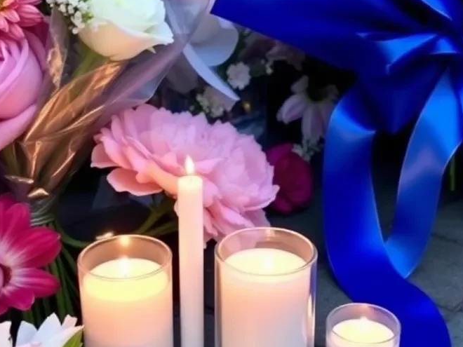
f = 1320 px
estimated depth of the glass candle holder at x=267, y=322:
35.8 inches.
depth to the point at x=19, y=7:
36.9 inches.
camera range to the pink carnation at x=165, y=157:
39.2 inches.
